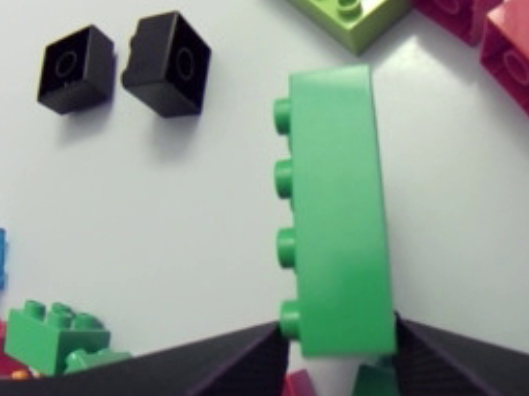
Input: How wide should I open the fingers to get around the long green brick?
Output: Approximately 0.022 m
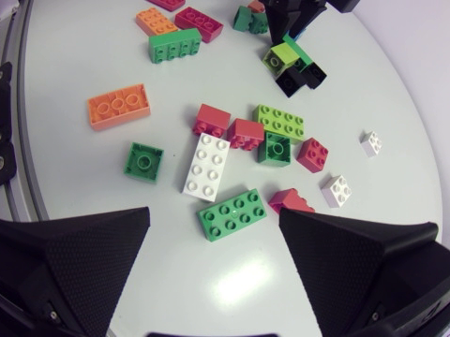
Input: How wide should I open the fingers to get around the white brick at 206,168?
Output: Approximately 0.032 m
